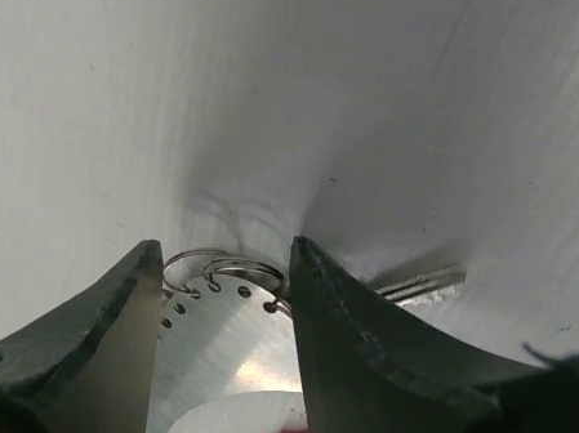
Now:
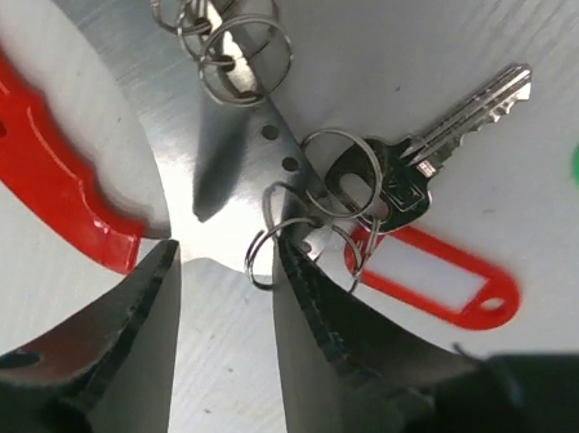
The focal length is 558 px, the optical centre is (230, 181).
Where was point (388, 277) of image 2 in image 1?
out of view
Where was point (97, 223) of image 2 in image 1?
out of view
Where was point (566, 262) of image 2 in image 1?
out of view
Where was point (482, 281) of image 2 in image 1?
out of view
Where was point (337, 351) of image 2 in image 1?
on the gripper
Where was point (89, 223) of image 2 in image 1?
out of view
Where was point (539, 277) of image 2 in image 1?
out of view
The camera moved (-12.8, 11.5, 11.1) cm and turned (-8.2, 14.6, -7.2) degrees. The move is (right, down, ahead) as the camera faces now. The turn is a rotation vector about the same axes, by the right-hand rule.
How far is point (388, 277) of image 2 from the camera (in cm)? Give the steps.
Same point in image 1: out of view, so can't triangulate
Estimated depth ≈ 15.8 cm
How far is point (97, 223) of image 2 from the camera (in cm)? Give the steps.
Same point in image 1: out of view, so can't triangulate
Estimated depth ≈ 17.0 cm
